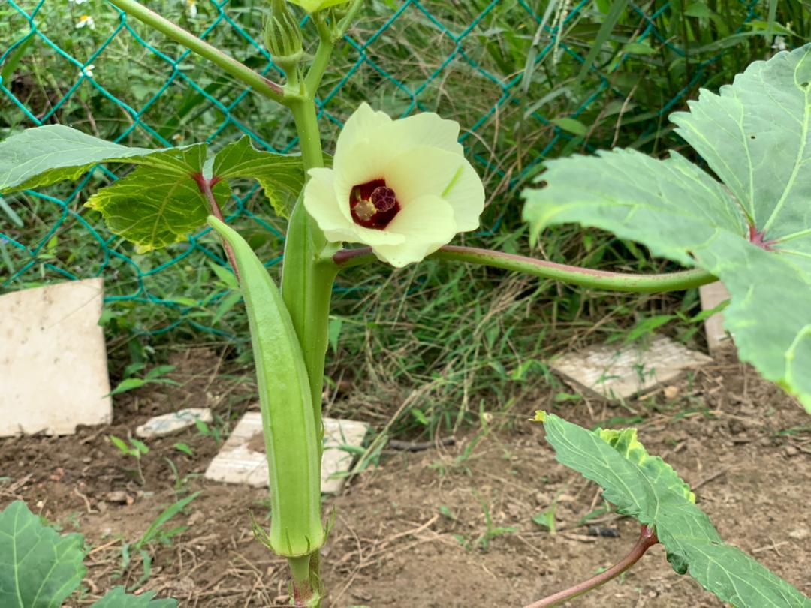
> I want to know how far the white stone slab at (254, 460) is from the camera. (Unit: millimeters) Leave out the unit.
1136
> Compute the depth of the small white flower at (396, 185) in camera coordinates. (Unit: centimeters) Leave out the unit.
53.0
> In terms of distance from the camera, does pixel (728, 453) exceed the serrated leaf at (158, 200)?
yes
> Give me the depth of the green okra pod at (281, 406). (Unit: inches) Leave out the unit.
22.3
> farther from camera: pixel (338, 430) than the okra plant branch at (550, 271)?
yes
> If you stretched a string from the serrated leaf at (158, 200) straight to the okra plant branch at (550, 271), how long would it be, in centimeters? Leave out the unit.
24.6
